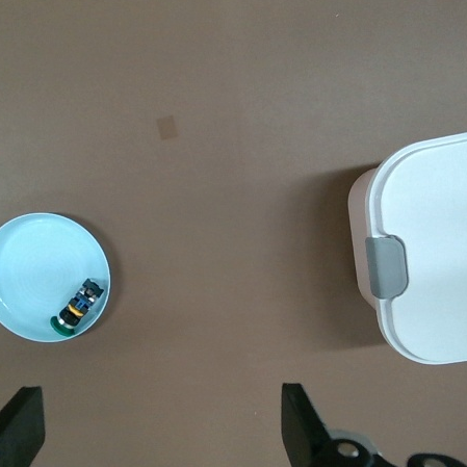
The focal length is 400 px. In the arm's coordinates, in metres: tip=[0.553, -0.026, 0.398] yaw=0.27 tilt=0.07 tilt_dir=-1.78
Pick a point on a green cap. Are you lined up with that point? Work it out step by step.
Green cap: at (77, 309)
Going straight down, the gripper lands at: (192, 241)
Error right in the image ≈ -0.155 m
Error up in the image ≈ -0.086 m
Image right, in the arm's axes = (cos(yaw), sin(yaw)) = (cos(0.27), sin(0.27)) = (0.964, 0.267)
Image up, in the arm's axes = (-sin(yaw), cos(yaw)) = (-0.267, 0.964)
Move = error right × image right + error up × image up = -0.155 × (0.964, 0.267) + (-0.086) × (-0.267, 0.964) = (-0.126, -0.124) m
Target = tip + move = (0.553, -0.026) + (-0.126, -0.124) = (0.427, -0.150) m
Length of the move = √((-0.126)² + (-0.124)²) = 0.177 m
Lined up (within 0.02 m)? 0.177 ≥ 0.02, so no
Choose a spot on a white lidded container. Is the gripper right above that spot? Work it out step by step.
White lidded container: at (437, 226)
Going straight down, the gripper lands at: (192, 241)
Error right in the image ≈ 0.250 m
Error up in the image ≈ 0.037 m
Image right, in the arm's axes = (cos(yaw), sin(yaw)) = (cos(0.27), sin(0.27)) = (0.964, 0.267)
Image up, in the arm's axes = (-sin(yaw), cos(yaw)) = (-0.267, 0.964)
Move = error right × image right + error up × image up = 0.250 × (0.964, 0.267) + 0.037 × (-0.267, 0.964) = (0.231, 0.102) m
Target = tip + move = (0.553, -0.026) + (0.231, 0.102) = (0.784, 0.076) m
Length of the move = √(0.231² + 0.102²) = 0.253 m
Lined up (within 0.02 m)? 0.253 ≥ 0.02, so no
